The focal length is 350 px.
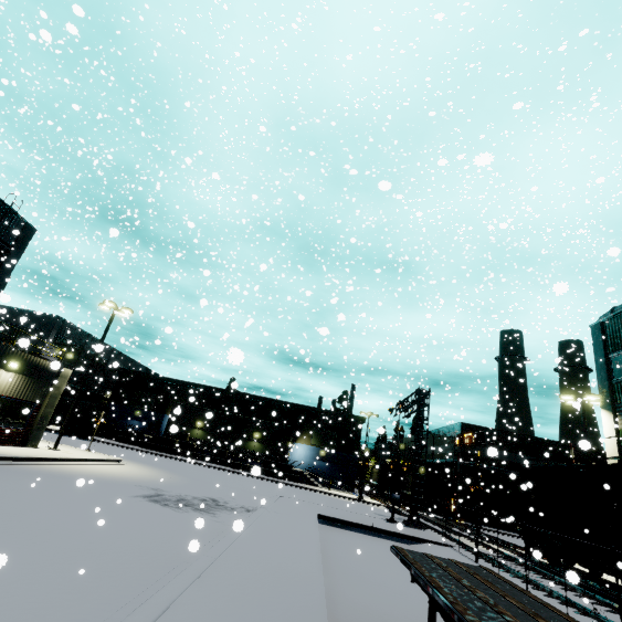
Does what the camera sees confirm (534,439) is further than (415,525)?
Yes

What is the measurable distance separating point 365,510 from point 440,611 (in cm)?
2730

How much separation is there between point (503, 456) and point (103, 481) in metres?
44.0

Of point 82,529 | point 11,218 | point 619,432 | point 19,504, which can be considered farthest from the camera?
point 11,218

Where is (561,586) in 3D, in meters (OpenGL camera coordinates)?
(10.13, -11.20, -14.72)

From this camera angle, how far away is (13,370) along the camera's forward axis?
18737mm

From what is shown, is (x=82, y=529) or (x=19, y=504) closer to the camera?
(x=82, y=529)

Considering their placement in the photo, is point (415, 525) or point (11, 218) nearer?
point (415, 525)

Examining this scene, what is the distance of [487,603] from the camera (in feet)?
16.4

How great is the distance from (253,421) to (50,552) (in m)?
42.1

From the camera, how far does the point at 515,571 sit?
1451cm

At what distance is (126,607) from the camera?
212 inches

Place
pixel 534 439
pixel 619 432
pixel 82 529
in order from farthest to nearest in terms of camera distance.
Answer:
pixel 534 439
pixel 619 432
pixel 82 529

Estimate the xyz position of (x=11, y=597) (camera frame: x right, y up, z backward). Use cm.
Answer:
(-446, -426, -506)

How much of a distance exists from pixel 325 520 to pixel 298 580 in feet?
48.4

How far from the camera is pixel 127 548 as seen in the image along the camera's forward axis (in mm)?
8197

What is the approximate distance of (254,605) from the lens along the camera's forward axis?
6.05 meters

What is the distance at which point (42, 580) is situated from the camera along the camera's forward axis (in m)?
5.76

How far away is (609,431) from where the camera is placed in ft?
72.5

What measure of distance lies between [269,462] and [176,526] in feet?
112

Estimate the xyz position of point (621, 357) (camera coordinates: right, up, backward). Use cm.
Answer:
(1912, -292, -2263)

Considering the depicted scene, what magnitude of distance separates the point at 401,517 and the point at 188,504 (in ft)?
71.4

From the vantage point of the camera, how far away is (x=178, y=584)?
19.9 feet
